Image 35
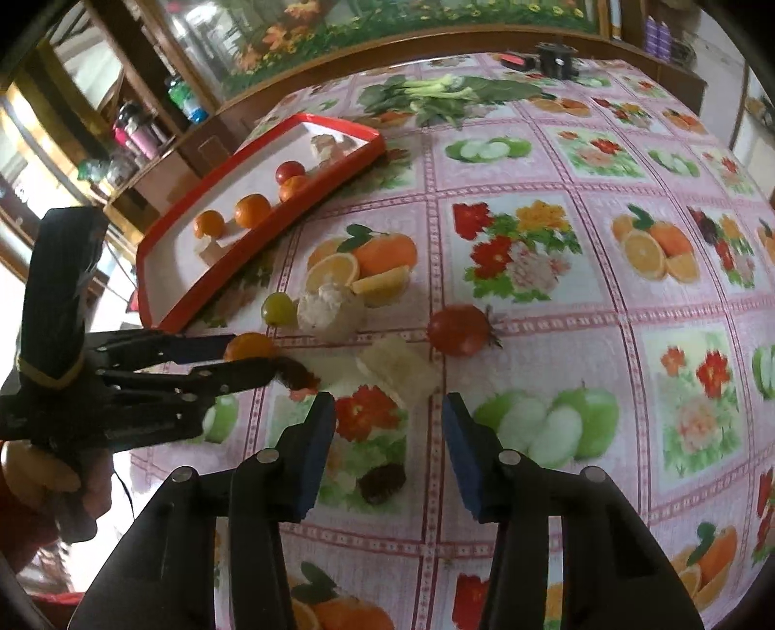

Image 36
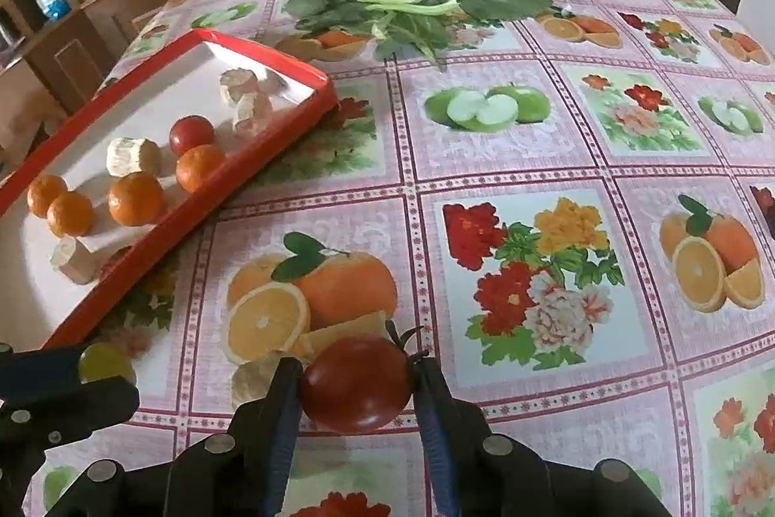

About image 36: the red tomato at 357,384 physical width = 3.0 centimetres
